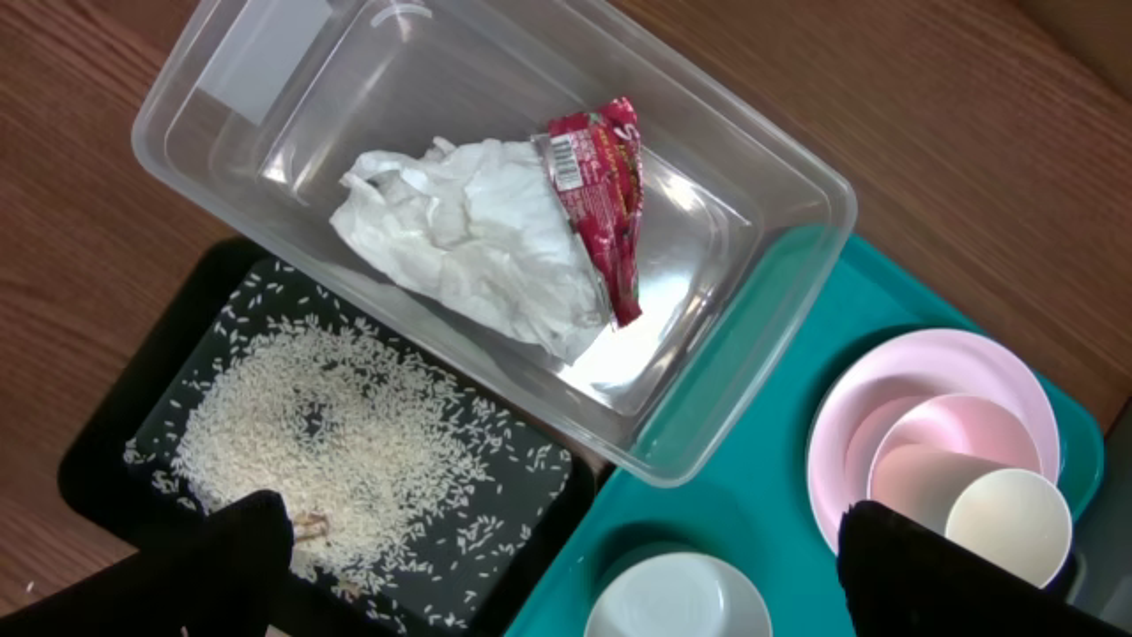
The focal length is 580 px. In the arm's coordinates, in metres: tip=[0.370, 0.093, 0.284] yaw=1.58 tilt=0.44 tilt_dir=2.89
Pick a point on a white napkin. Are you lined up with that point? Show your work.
White napkin: at (450, 218)
Going straight down, the gripper lands at: (516, 356)
Gap right in the image ≈ -0.040 m
Gap up in the image ≈ 0.085 m
Image right, in the arm's axes = (cos(yaw), sin(yaw)) = (cos(1.58), sin(1.58)) = (-0.009, 1.000)
Image up, in the arm's axes = (-sin(yaw), cos(yaw)) = (-1.000, -0.009)
Move = gap right * image right + gap up * image up = -0.040 * (-0.009, 1.000) + 0.085 * (-1.000, -0.009) = (-0.085, -0.041) m
Goal = tip + move = (0.370, 0.093) + (-0.085, -0.041) = (0.285, 0.052) m
Length of the move = sqrt((-0.085)^2 + (-0.041)^2) = 0.094 m
Lined up (within 0.02 m)? 0.094 >= 0.02, so no
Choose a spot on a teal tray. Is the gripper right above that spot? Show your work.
Teal tray: at (736, 512)
Going straight down, the gripper lands at: (516, 356)
Gap right in the image ≈ 0.154 m
Gap up in the image ≈ -0.110 m
Image right, in the arm's axes = (cos(yaw), sin(yaw)) = (cos(1.58), sin(1.58)) = (-0.009, 1.000)
Image up, in the arm's axes = (-sin(yaw), cos(yaw)) = (-1.000, -0.009)
Move = gap right * image right + gap up * image up = 0.154 * (-0.009, 1.000) + (-0.110) * (-1.000, -0.009) = (0.109, 0.155) m
Goal = tip + move = (0.370, 0.093) + (0.109, 0.155) = (0.479, 0.248) m
Length of the move = sqrt(0.109^2 + 0.155^2) = 0.189 m
Lined up (within 0.02 m)? 0.189 >= 0.02, so no
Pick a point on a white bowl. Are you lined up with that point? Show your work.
White bowl: at (681, 595)
Going straight down, the gripper lands at: (516, 356)
Gap right in the image ≈ 0.114 m
Gap up in the image ≈ -0.166 m
Image right, in the arm's axes = (cos(yaw), sin(yaw)) = (cos(1.58), sin(1.58)) = (-0.009, 1.000)
Image up, in the arm's axes = (-sin(yaw), cos(yaw)) = (-1.000, -0.009)
Move = gap right * image right + gap up * image up = 0.114 * (-0.009, 1.000) + (-0.166) * (-1.000, -0.009) = (0.165, 0.115) m
Goal = tip + move = (0.370, 0.093) + (0.165, 0.115) = (0.535, 0.208) m
Length of the move = sqrt(0.165^2 + 0.115^2) = 0.201 m
Lined up (within 0.02 m)? 0.201 >= 0.02, so no
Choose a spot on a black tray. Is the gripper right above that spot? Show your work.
Black tray: at (112, 496)
Going straight down, the gripper lands at: (516, 356)
Gap right in the image ≈ -0.252 m
Gap up in the image ≈ -0.088 m
Image right, in the arm's axes = (cos(yaw), sin(yaw)) = (cos(1.58), sin(1.58)) = (-0.009, 1.000)
Image up, in the arm's axes = (-sin(yaw), cos(yaw)) = (-1.000, -0.009)
Move = gap right * image right + gap up * image up = -0.252 * (-0.009, 1.000) + (-0.088) * (-1.000, -0.009) = (0.090, -0.251) m
Goal = tip + move = (0.370, 0.093) + (0.090, -0.251) = (0.460, -0.158) m
Length of the move = sqrt(0.090^2 + (-0.251)^2) = 0.267 m
Lined up (within 0.02 m)? 0.267 >= 0.02, so no
